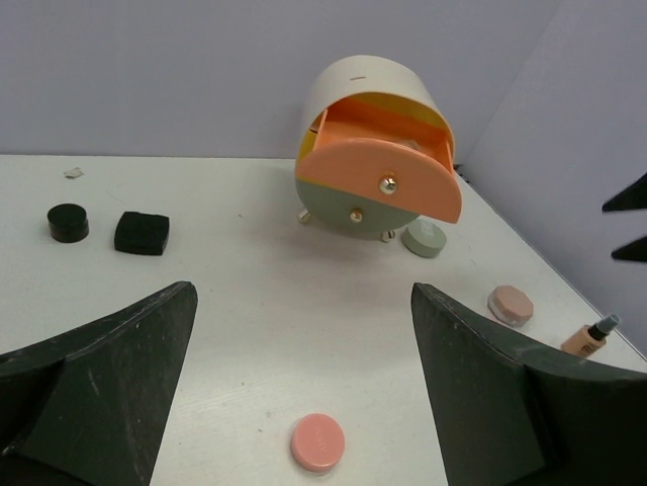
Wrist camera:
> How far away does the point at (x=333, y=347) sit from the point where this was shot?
0.516 m.
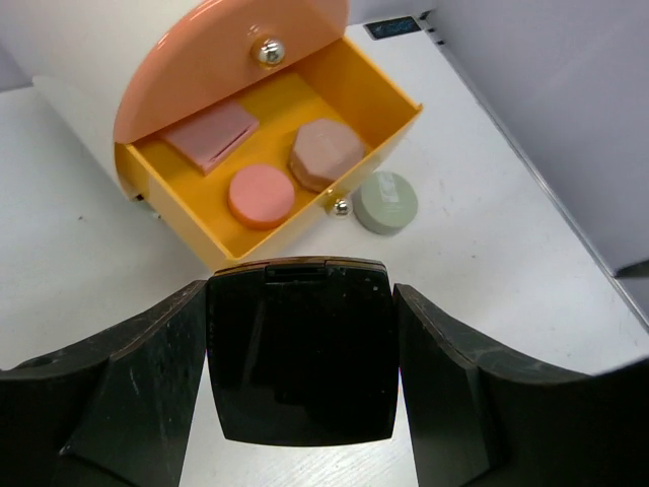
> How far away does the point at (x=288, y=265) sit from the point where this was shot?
0.131 m.
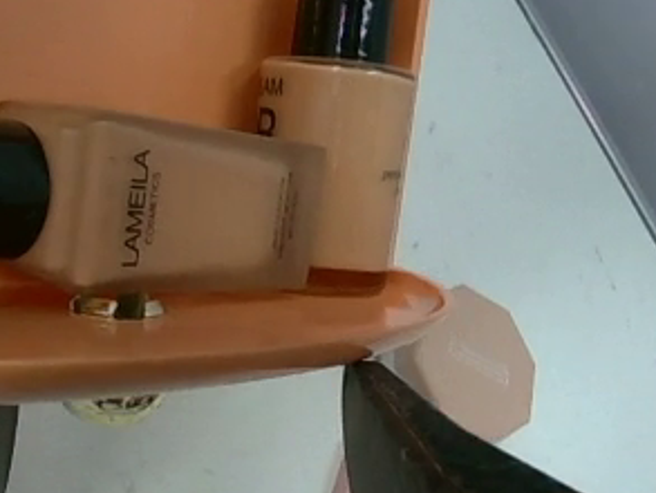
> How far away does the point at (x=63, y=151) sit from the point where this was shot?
0.153 m.
